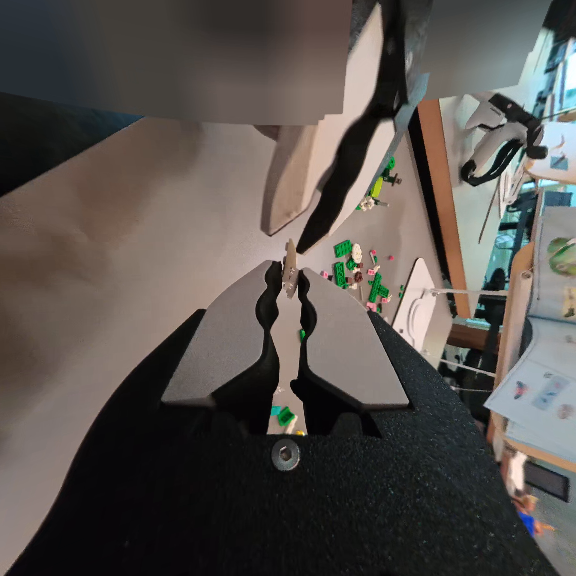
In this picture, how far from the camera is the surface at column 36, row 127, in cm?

13.3

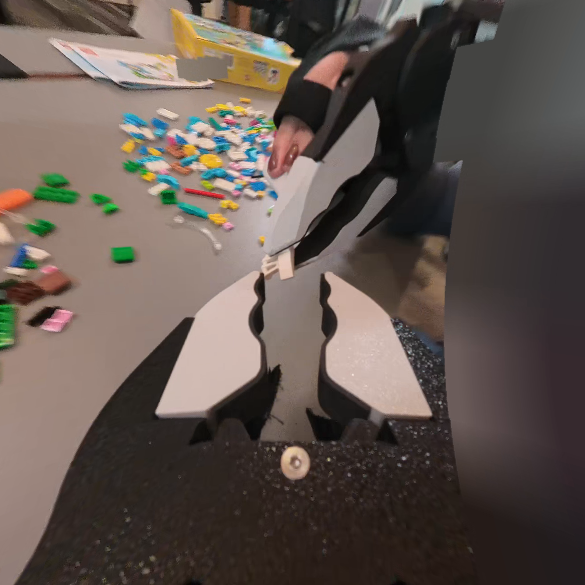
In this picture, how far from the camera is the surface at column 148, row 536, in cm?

4.0

